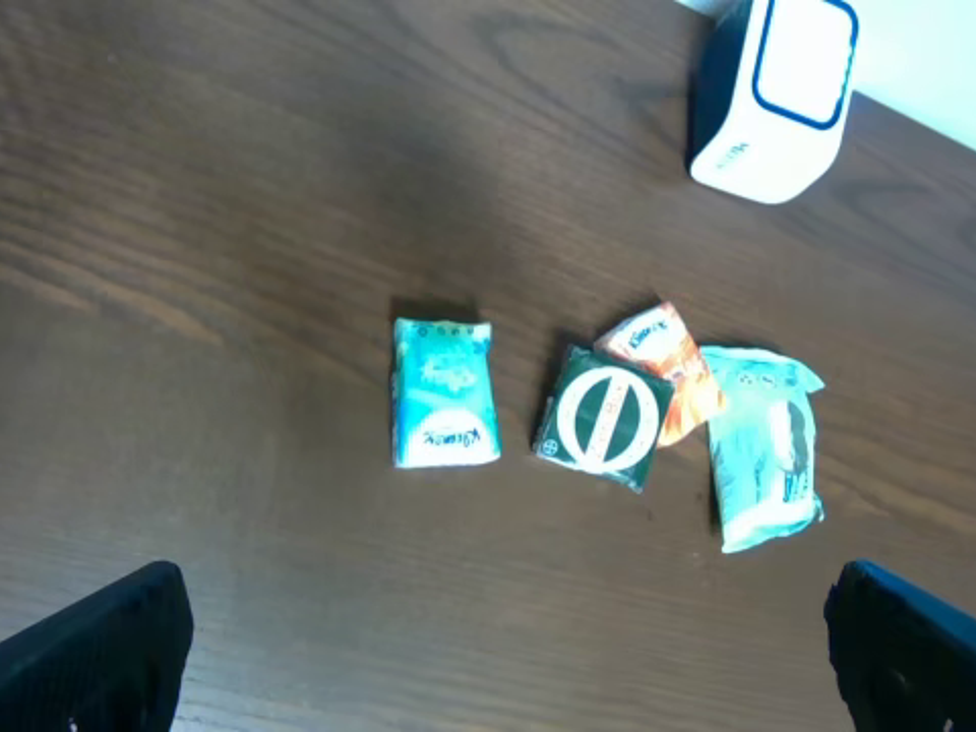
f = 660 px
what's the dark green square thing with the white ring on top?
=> a small box
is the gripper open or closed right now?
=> open
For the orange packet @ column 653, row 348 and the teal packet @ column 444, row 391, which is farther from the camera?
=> The orange packet.
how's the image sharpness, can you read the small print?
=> It's a bit soft and blurry, so most of the small print isn't readable.
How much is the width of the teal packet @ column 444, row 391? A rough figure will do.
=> Roughly 0.05 m.
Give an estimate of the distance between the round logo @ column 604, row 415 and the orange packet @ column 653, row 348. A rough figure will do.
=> Roughly 0.06 m.
